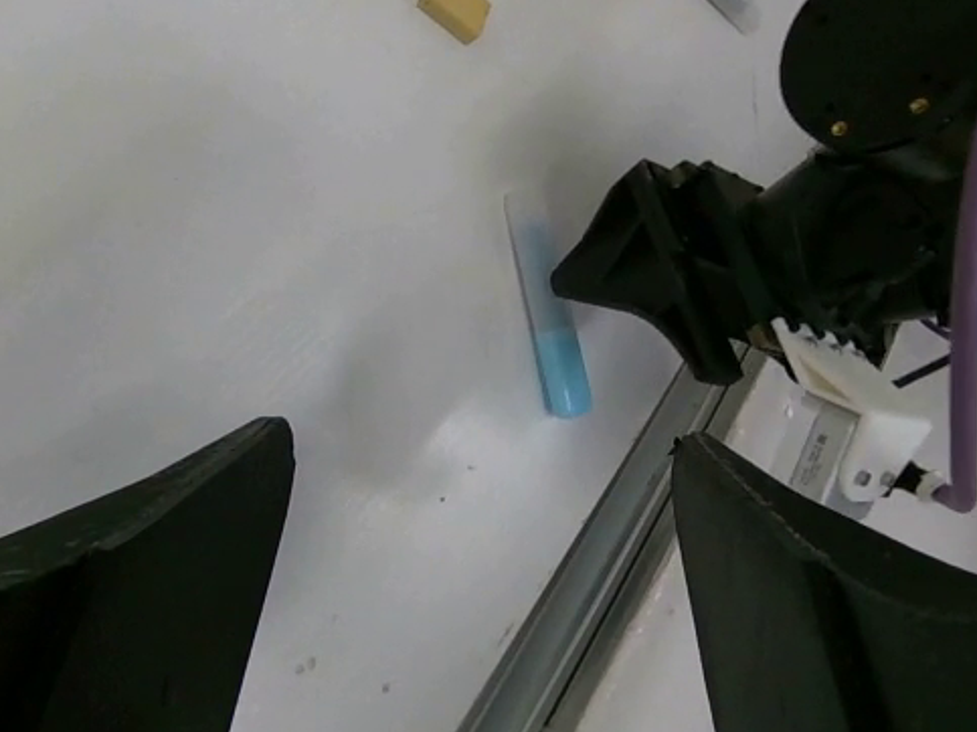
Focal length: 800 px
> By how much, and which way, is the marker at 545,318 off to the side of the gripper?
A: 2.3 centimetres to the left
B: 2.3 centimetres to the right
B
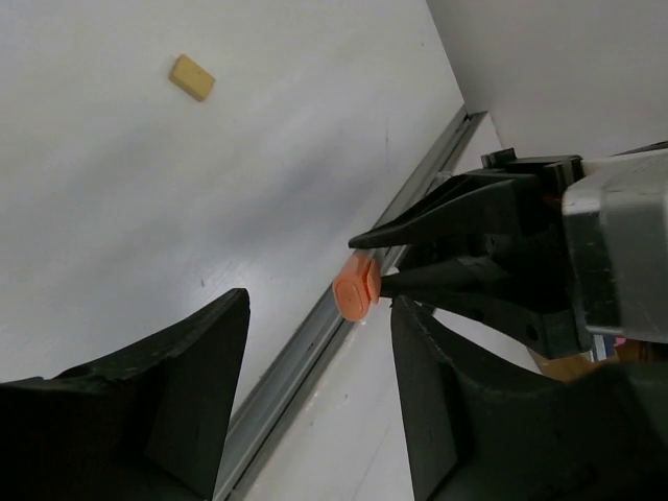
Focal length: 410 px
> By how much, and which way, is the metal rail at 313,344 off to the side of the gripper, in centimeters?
1.7 centimetres to the left
